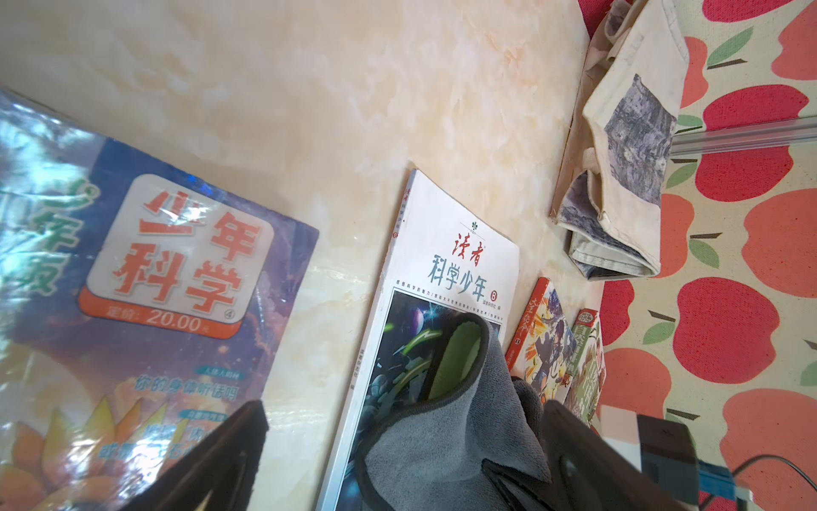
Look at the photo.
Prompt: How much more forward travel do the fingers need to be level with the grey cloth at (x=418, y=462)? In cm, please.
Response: 5.9 cm.

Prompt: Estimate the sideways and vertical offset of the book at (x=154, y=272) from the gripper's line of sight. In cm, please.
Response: 9.8 cm to the left, 3.0 cm up.

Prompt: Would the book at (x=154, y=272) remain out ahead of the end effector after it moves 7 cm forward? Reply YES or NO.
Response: NO.

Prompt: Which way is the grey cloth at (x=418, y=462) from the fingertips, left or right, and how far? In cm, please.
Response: 1.1 cm to the right.

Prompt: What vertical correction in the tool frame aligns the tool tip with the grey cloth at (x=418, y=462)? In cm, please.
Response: 13.6 cm down.

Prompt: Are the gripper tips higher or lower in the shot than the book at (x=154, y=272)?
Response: Lower.

